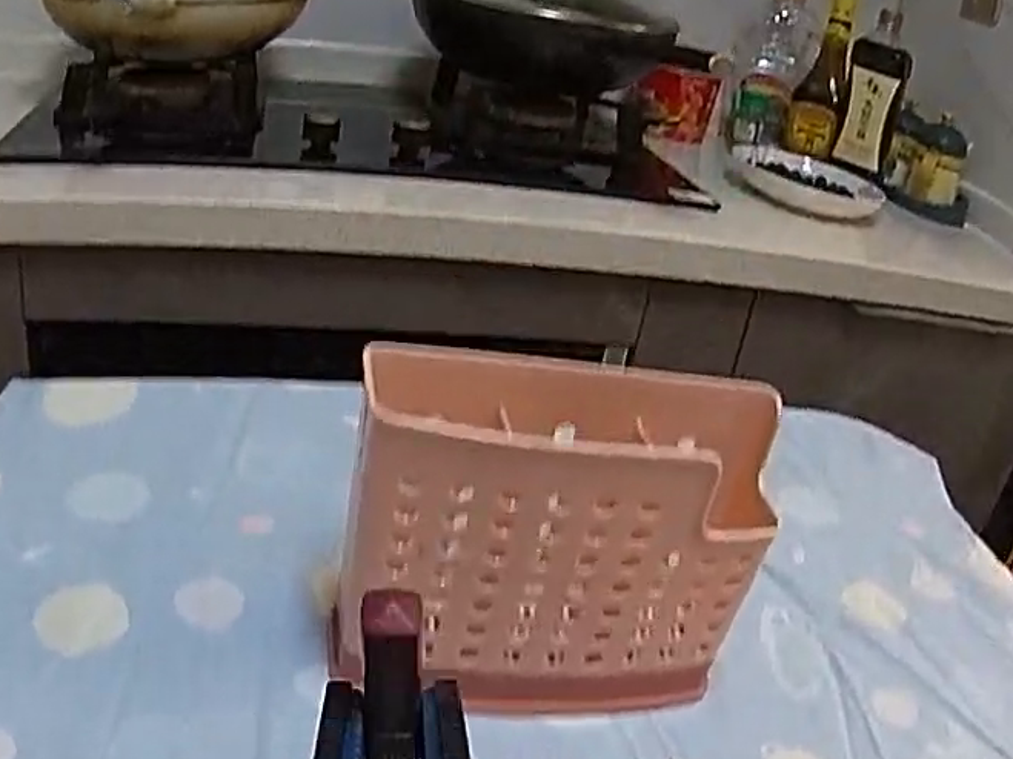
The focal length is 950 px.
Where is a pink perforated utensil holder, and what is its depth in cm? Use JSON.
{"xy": [581, 521], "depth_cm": 36.4}
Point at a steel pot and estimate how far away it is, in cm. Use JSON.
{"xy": [171, 0], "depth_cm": 84.5}
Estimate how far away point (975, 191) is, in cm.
115.4
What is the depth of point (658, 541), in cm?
37.4
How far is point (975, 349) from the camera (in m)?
0.975
